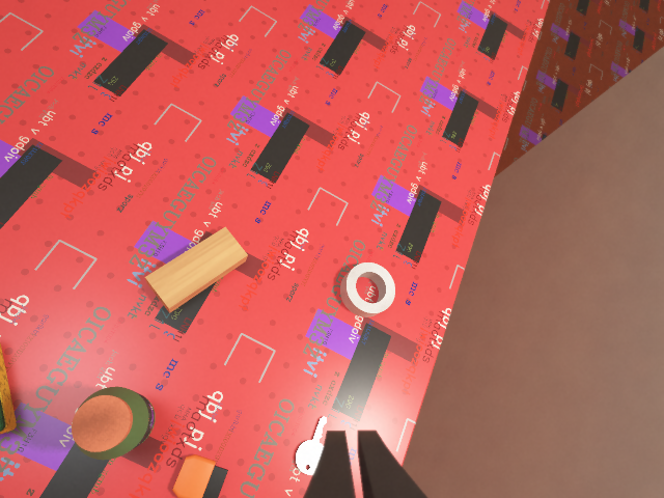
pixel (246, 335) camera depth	40 centimetres.
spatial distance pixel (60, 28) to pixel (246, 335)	37 centimetres.
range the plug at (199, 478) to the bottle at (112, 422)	13 centimetres.
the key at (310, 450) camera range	38 centimetres.
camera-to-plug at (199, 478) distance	35 centimetres.
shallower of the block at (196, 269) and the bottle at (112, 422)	The bottle.
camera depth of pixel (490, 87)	62 centimetres.
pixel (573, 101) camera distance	200 centimetres.
